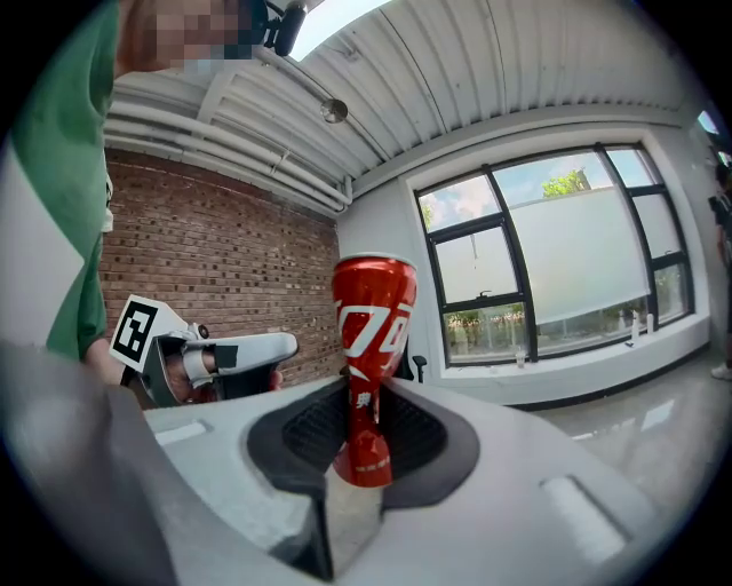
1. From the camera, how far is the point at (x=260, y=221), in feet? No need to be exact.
5 ft
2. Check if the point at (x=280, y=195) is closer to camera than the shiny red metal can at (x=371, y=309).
No
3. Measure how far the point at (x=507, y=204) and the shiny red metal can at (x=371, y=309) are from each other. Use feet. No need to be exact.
7 ft
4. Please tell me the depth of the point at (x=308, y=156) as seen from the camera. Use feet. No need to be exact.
5 ft
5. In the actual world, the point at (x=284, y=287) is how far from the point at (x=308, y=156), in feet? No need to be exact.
5 ft
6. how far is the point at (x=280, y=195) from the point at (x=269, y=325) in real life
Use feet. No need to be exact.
5 ft
